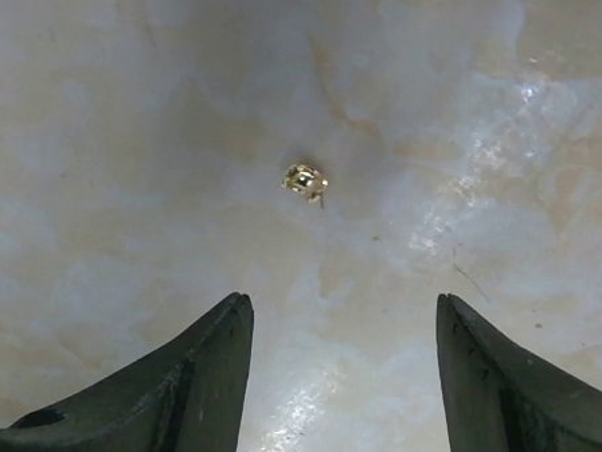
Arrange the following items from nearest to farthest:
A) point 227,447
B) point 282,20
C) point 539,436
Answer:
point 539,436
point 227,447
point 282,20

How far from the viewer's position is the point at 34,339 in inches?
8.33

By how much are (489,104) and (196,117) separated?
0.275 feet

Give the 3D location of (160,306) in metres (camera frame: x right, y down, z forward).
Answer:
(-0.048, 0.027, 0.203)

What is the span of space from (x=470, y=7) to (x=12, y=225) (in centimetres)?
15.2

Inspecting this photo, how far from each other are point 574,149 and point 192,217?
0.388ft

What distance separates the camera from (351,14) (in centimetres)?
15.1

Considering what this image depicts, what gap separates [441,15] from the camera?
150 mm

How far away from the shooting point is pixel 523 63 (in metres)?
0.156

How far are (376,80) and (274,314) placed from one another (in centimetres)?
8.8

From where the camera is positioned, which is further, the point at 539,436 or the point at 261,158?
the point at 261,158

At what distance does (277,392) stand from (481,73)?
136mm

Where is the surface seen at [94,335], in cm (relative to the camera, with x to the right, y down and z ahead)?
(-7.2, 3.8, 21.0)

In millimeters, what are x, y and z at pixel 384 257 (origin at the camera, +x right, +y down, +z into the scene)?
(28, 10, 190)

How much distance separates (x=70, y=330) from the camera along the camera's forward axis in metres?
0.209

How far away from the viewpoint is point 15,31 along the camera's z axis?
6.19 inches

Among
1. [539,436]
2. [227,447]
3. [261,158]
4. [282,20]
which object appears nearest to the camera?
[539,436]

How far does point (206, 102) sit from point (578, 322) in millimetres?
147

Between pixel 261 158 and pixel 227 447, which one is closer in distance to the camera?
pixel 227 447

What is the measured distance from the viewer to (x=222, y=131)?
0.556ft

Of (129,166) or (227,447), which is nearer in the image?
(227,447)

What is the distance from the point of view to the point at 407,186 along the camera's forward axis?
0.176 m

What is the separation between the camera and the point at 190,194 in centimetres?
18.0
